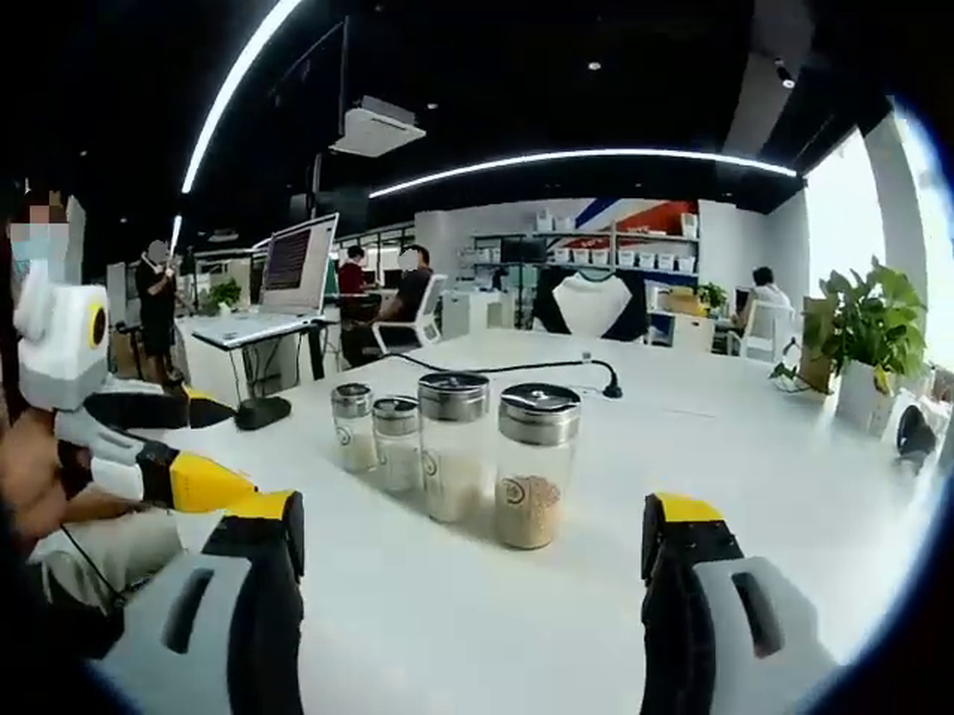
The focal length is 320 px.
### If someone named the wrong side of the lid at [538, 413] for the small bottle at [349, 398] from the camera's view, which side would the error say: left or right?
right

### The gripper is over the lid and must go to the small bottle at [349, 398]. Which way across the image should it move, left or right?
left

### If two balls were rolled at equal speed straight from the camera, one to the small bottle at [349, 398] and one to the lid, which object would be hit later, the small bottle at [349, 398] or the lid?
the small bottle

